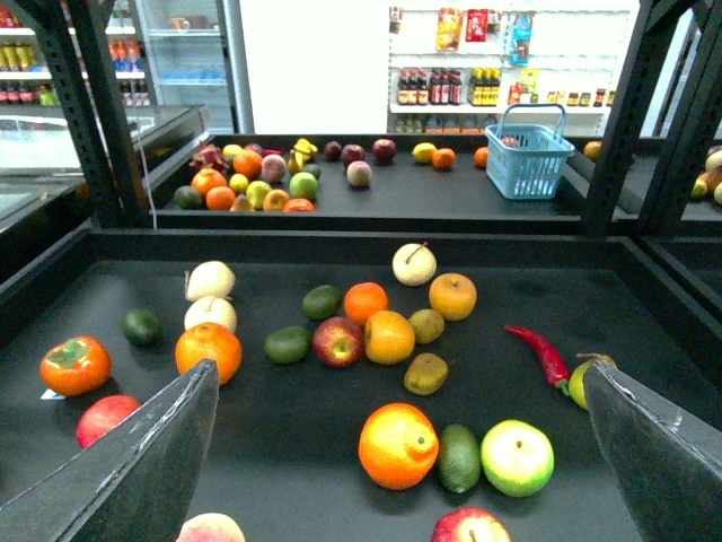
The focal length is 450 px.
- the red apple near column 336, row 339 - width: 0.08 m
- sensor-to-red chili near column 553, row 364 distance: 0.69 m
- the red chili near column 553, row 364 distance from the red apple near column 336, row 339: 0.34 m
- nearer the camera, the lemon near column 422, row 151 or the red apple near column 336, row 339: the red apple
